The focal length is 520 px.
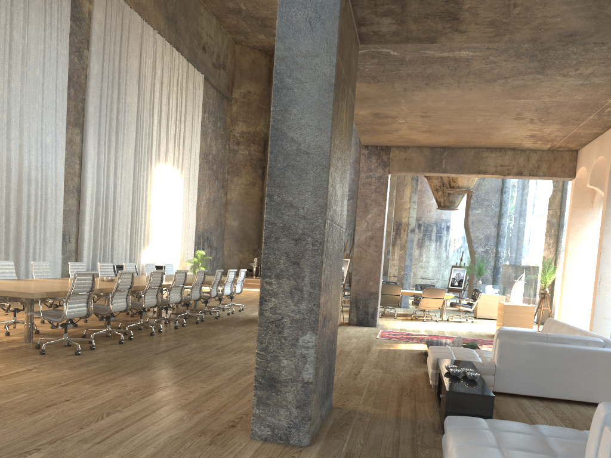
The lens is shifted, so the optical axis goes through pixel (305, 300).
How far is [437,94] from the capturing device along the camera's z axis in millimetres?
7571

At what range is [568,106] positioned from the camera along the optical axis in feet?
25.2

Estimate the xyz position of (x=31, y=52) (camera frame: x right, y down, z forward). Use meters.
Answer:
(-6.37, -5.77, 12.21)

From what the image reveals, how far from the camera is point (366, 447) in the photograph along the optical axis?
384 cm

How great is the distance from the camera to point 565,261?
1056cm

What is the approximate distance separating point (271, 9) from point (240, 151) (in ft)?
21.8

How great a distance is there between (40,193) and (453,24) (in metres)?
11.6

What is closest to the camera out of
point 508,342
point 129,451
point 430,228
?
point 129,451

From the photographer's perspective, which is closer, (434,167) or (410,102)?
(410,102)

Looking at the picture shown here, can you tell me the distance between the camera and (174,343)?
760 cm

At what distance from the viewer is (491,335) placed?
1134cm

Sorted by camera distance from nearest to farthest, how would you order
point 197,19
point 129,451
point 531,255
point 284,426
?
point 129,451, point 284,426, point 197,19, point 531,255

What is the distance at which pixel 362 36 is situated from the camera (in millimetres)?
4442

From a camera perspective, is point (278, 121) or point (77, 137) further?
point (77, 137)

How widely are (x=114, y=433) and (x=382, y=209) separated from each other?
8.46 metres

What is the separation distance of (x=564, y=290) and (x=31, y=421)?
9927 mm

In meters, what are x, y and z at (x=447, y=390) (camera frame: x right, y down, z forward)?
(1.14, 0.73, 4.22)

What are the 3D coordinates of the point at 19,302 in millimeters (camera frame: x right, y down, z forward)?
(-3968, 39, 7287)

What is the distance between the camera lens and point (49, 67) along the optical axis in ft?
42.0

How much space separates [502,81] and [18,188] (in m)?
10.6

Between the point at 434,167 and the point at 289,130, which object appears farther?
the point at 434,167

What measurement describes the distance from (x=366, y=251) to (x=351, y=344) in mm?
3199

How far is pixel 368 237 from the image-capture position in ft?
36.8
